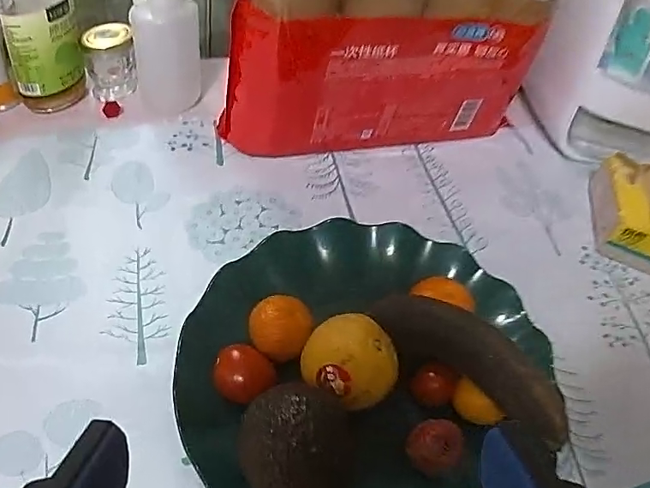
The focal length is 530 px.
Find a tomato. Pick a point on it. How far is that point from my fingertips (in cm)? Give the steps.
Where the fingertips would meet: at (297, 427), depth ~ 13.1 cm
Tomato: at (242, 371), depth ~ 29.5 cm
Ahead = object depth - fingertip depth = 29.5 - 13.1 = 16.4 cm
Right of the fingertips ~ -3.1 cm
Down from the fingertips ~ 1.2 cm
Straight-line distance = sqrt(ahead**2 + right**2 + down**2) = sqrt(16.4**2 + (-3.1)**2 + 1.2**2) = 16.7 cm
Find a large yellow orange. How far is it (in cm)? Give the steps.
Pixel: (349, 358)
Edges: (312, 333), (394, 386)
Size in the image = sqrt((394 - 312)**2 + (386 - 333)**2) = 98 px
Physical size ~ 5.4 cm
Distance = focal length * physical size / size in the image = 530 * 5.4 / 98 = 29.2 cm
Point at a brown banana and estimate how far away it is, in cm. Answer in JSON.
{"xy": [474, 348], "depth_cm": 28.1}
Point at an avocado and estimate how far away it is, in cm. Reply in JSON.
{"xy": [294, 453], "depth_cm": 24.2}
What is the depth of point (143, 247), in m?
0.38
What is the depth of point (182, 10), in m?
0.41
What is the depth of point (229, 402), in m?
0.30
